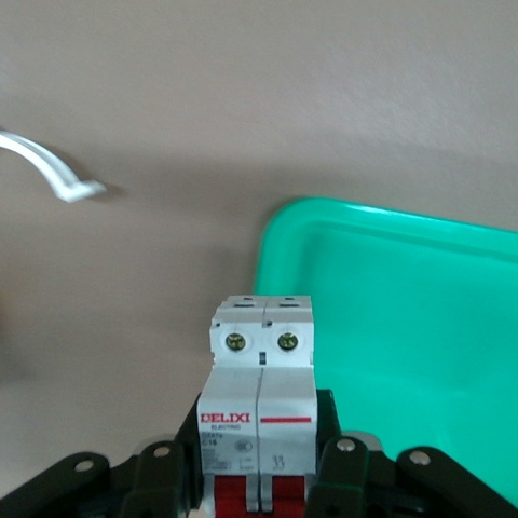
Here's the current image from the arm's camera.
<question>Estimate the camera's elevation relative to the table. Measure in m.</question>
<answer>The camera is at 0.29 m.</answer>
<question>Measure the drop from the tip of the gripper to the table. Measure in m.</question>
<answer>The drop is 0.15 m.</answer>
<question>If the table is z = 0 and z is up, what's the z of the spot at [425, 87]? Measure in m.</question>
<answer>Its height is 0.00 m.</answer>
